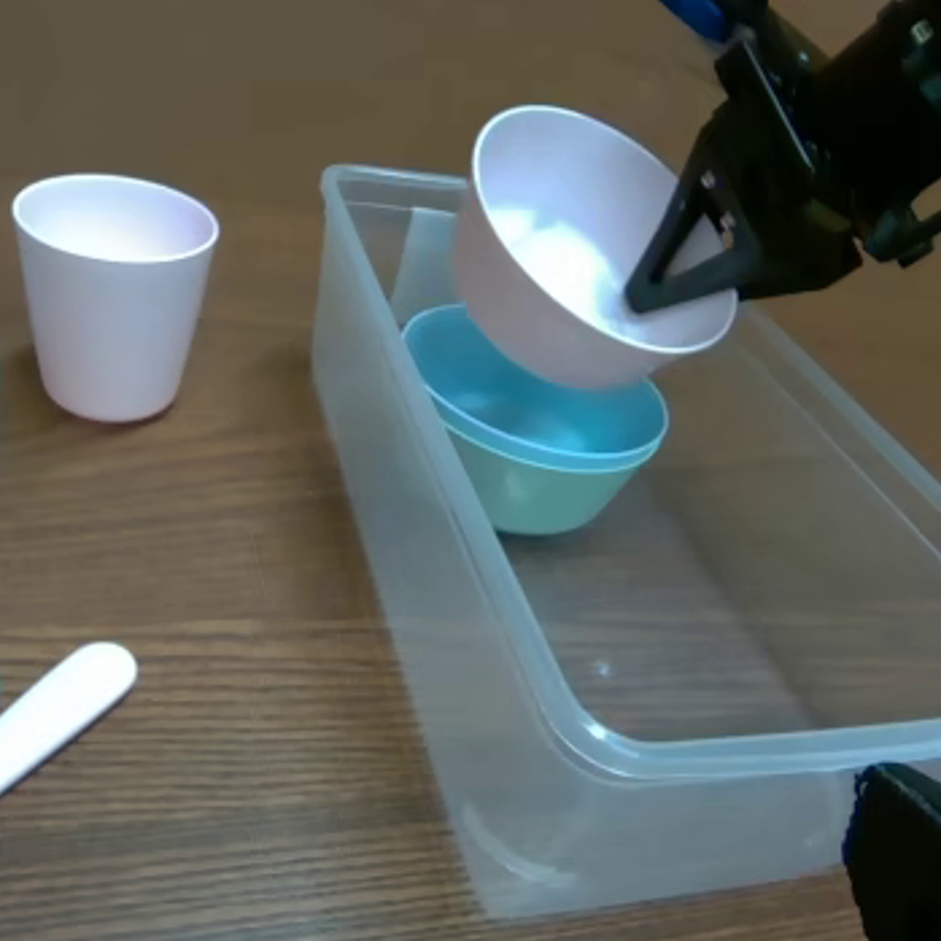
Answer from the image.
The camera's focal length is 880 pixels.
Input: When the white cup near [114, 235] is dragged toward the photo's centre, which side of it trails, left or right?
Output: Left.
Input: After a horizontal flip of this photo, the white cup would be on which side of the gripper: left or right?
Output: Right.
